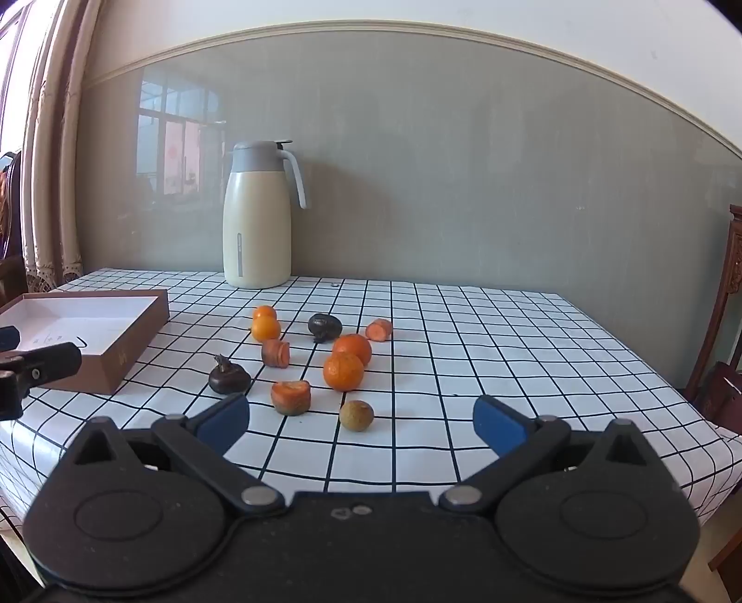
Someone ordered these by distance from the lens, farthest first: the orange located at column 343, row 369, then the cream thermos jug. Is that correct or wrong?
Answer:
wrong
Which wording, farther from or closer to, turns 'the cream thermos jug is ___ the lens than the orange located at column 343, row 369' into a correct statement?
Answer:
farther from
